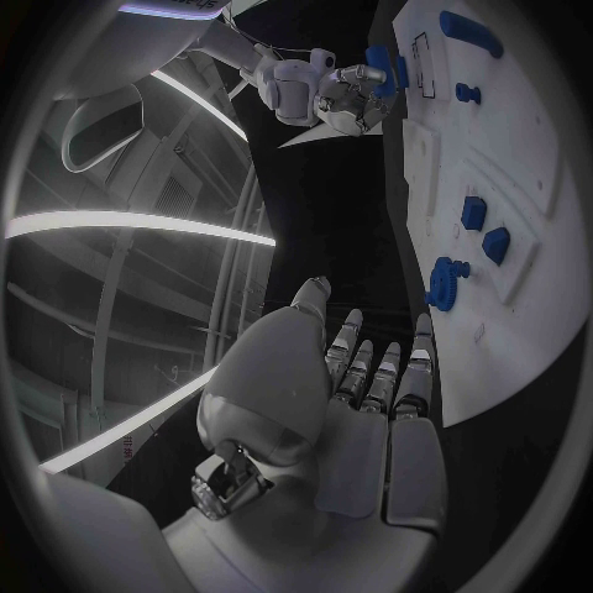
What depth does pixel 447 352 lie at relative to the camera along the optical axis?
0.15 metres

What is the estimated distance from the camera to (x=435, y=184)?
0.16 metres

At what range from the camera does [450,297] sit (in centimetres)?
14.0

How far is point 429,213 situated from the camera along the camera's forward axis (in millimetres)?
183

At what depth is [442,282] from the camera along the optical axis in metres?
0.15
